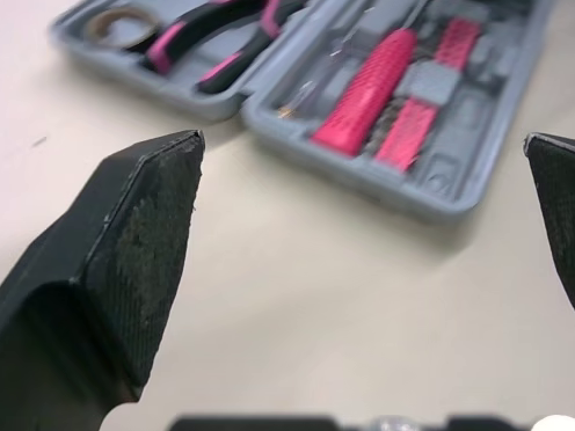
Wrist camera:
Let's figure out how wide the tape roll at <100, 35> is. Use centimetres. 4.0 centimeters
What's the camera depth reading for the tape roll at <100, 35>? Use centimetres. 25.7 centimeters
